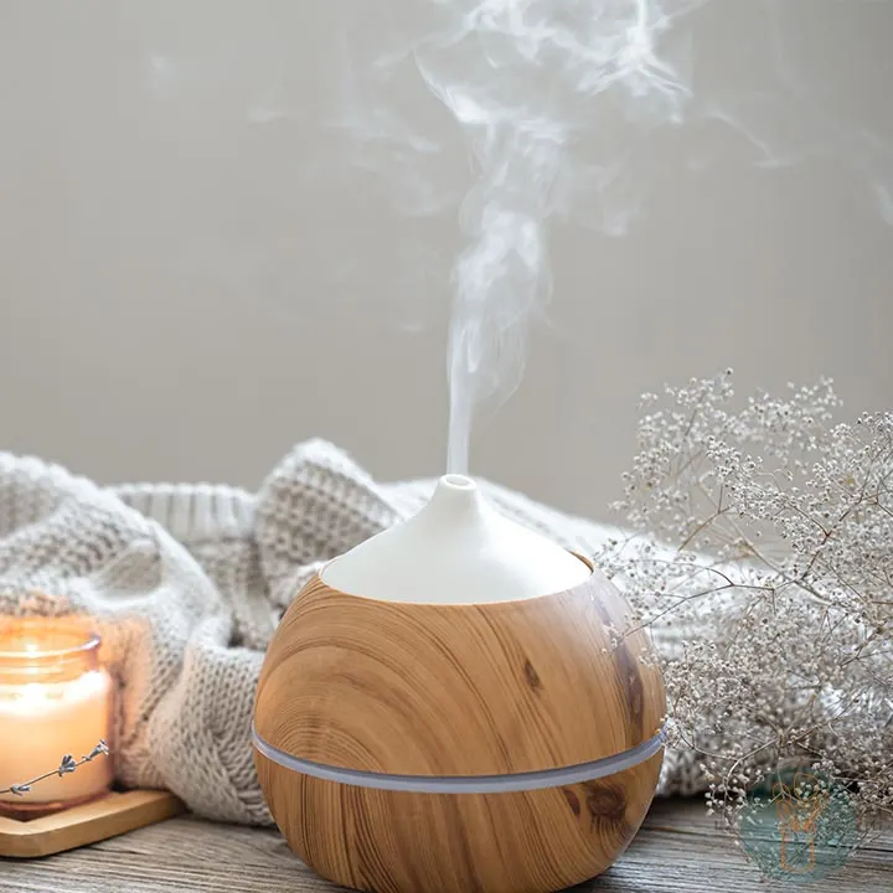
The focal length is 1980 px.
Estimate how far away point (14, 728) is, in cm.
56.7
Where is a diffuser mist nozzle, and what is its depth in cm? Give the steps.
Pixel: (455, 556)
Opposite edges: (321, 573), (584, 563)
Span in the image = √((584 - 321)² + (573 - 563)²) = 263 px
Physical span ≈ 6.8 cm
Depth = focal length × physical span / span in the image = 1980 × 6.8 / 263 = 51.2 cm
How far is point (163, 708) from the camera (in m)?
0.586
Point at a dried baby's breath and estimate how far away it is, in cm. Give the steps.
Pixel: (765, 582)
Opposite edges: (728, 373), (862, 813)
Span in the image = √((862 - 728)² + (813 - 373)²) = 460 px
Physical span ≈ 12.0 cm
Depth = focal length × physical span / span in the image = 1980 × 12.0 / 460 = 51.7 cm
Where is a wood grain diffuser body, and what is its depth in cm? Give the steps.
Pixel: (459, 710)
Opposite edges: (258, 706), (660, 717)
Span in the image = √((660 - 258)² + (717 - 706)²) = 402 px
Physical span ≈ 9.9 cm
Depth = focal length × physical span / span in the image = 1980 × 9.9 / 402 = 48.8 cm
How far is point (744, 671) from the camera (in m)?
0.498
